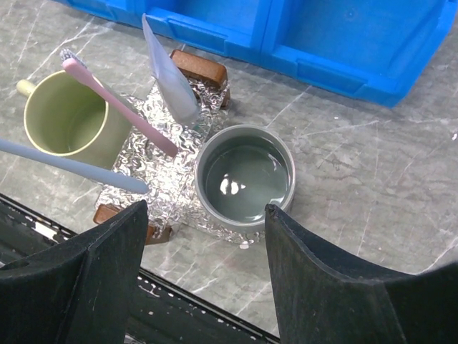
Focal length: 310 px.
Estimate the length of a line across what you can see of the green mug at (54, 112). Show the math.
True size ≈ 13.0 cm
Edge pixels: (16, 87), (117, 154)
Apparent size = √((117 - 16)² + (154 - 87)²) = 121 px
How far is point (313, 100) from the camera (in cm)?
37.0
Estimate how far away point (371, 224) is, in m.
0.337
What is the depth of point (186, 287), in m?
0.347
